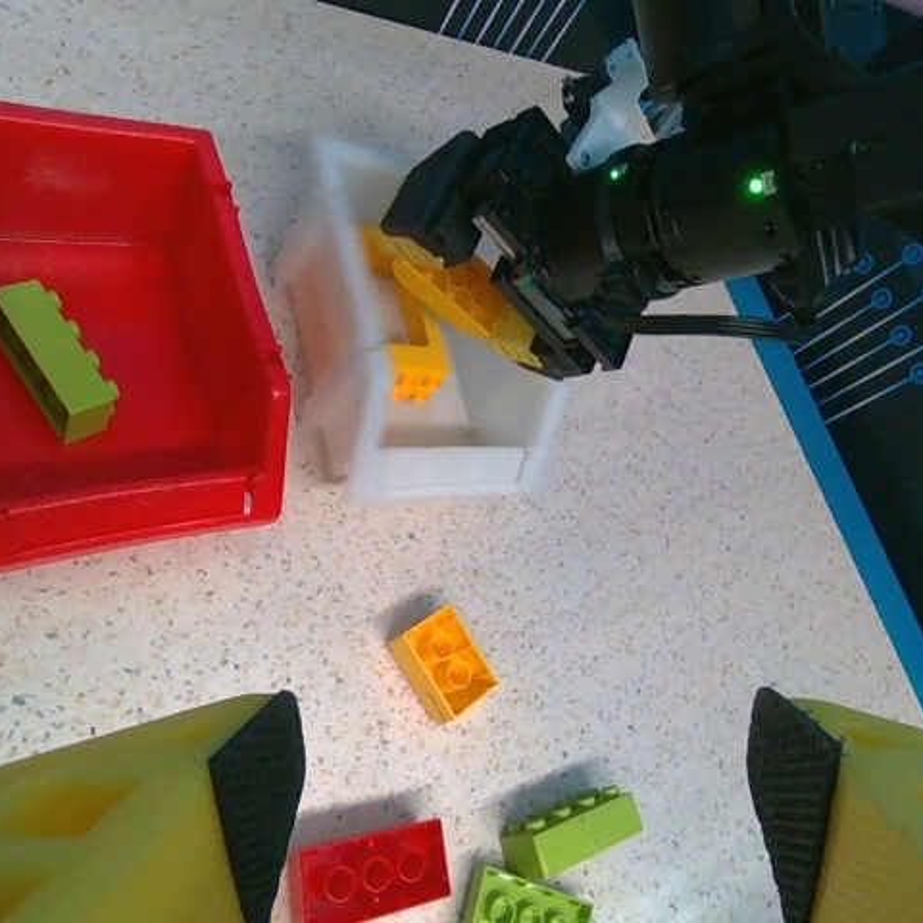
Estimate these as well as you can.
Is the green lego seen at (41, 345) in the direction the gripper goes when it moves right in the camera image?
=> No
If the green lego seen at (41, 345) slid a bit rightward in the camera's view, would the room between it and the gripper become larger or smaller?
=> Smaller
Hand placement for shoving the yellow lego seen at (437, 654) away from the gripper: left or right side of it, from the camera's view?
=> Right
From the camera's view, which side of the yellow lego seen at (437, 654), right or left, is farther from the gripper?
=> Left
